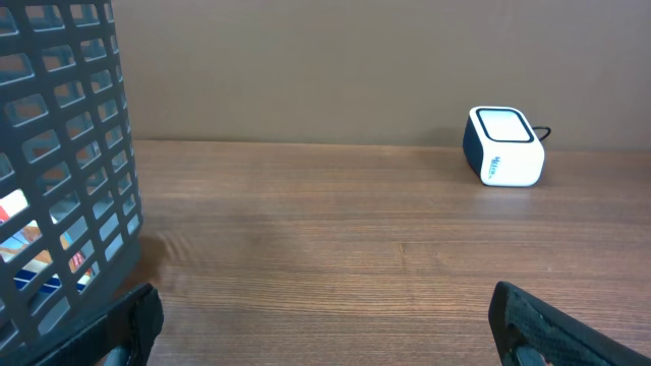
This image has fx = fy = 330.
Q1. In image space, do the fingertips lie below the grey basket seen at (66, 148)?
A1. Yes.

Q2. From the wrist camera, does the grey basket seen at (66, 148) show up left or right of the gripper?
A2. Left.

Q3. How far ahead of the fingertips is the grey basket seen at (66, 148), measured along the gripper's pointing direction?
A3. 5 inches.

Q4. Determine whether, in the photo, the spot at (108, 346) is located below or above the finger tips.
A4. Below.

